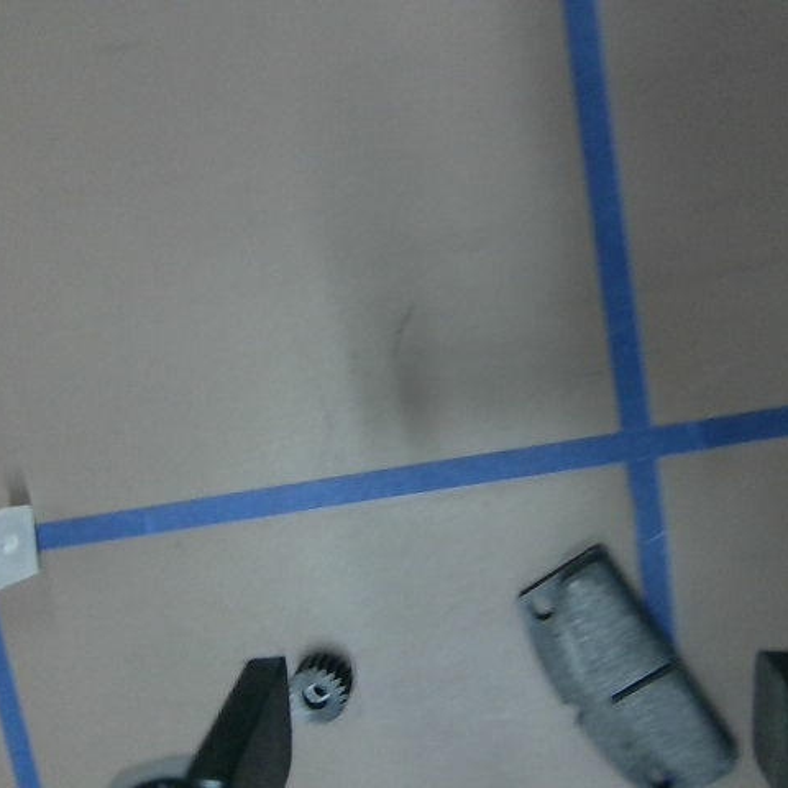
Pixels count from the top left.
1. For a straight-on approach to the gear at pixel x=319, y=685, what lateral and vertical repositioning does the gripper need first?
0.062 m to the left and 0.056 m down
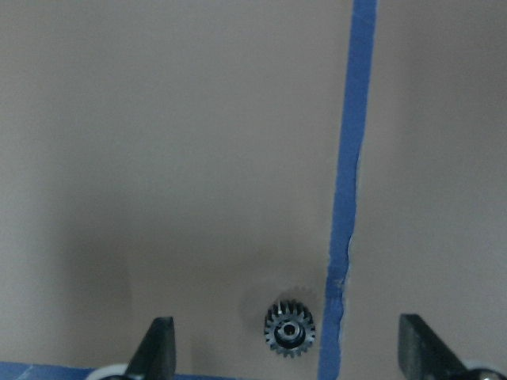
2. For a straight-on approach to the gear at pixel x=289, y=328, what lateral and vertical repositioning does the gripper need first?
0.003 m to the right and 0.003 m down
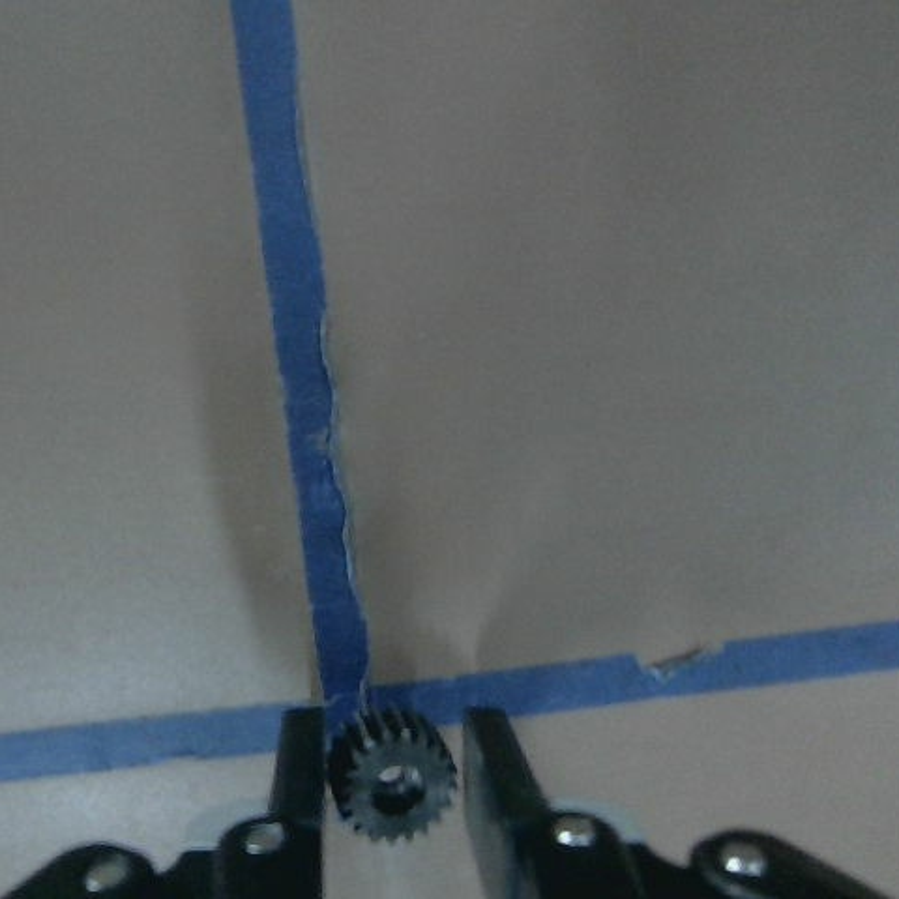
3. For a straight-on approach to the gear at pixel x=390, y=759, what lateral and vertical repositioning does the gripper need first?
0.001 m to the left and 0.005 m up
